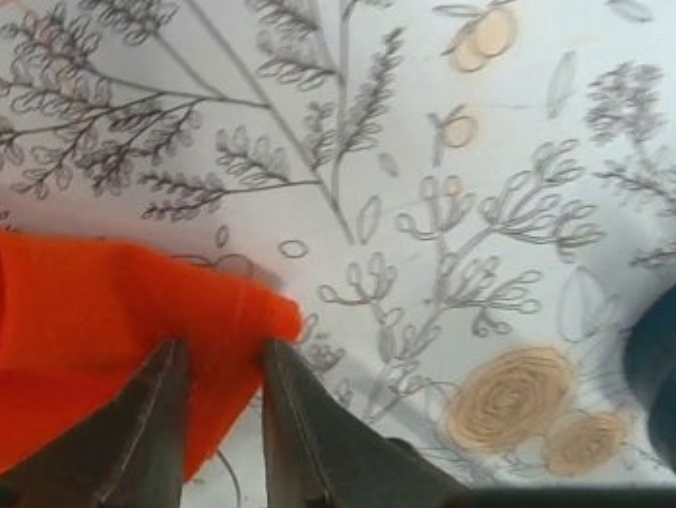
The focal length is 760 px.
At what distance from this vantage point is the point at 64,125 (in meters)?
0.129

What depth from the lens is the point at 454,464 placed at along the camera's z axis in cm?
22.4

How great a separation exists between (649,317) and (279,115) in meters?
0.123

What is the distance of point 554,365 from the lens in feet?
0.701

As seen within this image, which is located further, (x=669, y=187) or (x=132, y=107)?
(x=669, y=187)

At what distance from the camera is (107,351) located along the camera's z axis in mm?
144

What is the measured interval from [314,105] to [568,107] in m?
0.057

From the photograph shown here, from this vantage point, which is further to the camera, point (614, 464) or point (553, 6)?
point (614, 464)

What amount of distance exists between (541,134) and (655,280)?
6.4cm

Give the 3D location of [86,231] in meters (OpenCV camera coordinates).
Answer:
(-0.048, -0.004, 0.141)

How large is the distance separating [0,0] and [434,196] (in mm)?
95

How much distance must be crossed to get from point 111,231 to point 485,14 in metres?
0.082

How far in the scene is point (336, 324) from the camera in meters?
0.178

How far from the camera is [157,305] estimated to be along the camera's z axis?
0.148 m

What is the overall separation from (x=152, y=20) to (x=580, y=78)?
0.089m

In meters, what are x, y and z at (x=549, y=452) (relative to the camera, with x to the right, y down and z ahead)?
(0.062, 0.059, 0.236)

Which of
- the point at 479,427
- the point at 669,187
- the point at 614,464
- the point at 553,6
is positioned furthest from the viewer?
the point at 614,464

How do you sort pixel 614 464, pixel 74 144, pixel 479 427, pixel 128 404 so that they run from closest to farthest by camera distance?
pixel 128 404 → pixel 74 144 → pixel 479 427 → pixel 614 464

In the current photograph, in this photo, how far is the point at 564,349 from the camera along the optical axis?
21.1 cm

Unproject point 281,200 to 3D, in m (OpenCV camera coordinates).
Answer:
(-0.012, -0.011, 0.154)

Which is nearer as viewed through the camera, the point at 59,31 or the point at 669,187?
the point at 59,31

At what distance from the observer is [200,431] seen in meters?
0.166

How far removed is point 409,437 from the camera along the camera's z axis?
21.0cm
